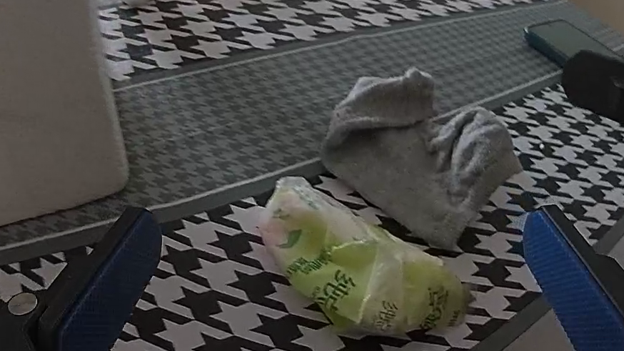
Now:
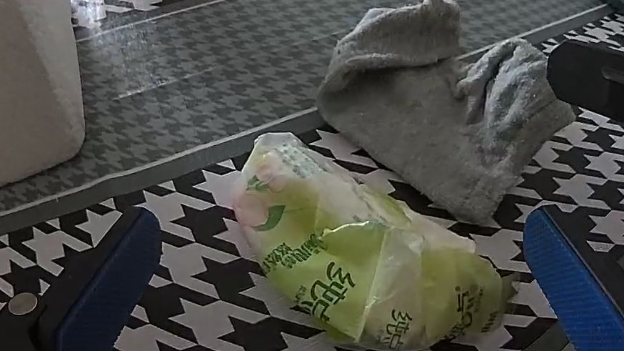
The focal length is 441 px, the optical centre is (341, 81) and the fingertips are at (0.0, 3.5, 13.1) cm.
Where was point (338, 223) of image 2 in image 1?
[342, 242]
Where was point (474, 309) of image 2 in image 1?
[442, 306]
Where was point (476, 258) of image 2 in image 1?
[444, 270]
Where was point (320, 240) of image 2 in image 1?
[329, 254]
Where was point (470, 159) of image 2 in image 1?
[439, 199]
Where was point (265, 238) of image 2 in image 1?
[287, 253]
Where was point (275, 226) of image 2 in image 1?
[295, 245]
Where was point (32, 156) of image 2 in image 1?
[84, 188]
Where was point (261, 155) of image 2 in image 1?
[283, 193]
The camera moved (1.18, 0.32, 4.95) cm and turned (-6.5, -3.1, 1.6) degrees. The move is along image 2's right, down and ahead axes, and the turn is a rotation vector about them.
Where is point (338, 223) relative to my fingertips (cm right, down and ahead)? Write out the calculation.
In image 1: (342, 242)
Lens distortion: too large to triangulate
Depth ≈ 12.1 cm
Right of the camera = (x - centre x) × depth / focal length = (338 - 341) × 12.1 / 441 = -0.1 cm
Down from the camera = (y - centre y) × depth / focal length = (223 - 81) × 12.1 / 441 = 3.9 cm
Offset = (right, down, depth) - fingertips = (-0.1, 3.9, 12.1) - (0.0, 3.5, 13.1) = (-0.1, 0.4, -1.0) cm
Between the fingers? yes
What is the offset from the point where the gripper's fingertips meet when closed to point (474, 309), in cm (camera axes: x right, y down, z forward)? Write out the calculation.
In image 1: (442, 306)
Lens distortion: large, but it mostly cancels out here
Corrected for the turn = (442, 306) rotated by (6.5, 3.1, -1.6) degrees = (467, 246)
Disparity in y = 246 - 309 = -63 px
Pixels from centre = 246 - 81 = 165 px
Depth = (focal length × move down - pixels from centre × move ahead) / disparity = (441 × 0.32 - 165 × 4.95) / (-63) = (141.12 - 816.75) / (-63) = -675.63 / (-63) = 10.7 cm
Right of the camera ≈ 3.7 cm
Down from the camera ≈ 6.3 cm
Offset = (right, down, depth) - fingertips = (3.7, 6.3, 10.7) - (0.0, 3.5, 13.1) = (3.7, 2.8, -2.4) cm
Between the fingers? no
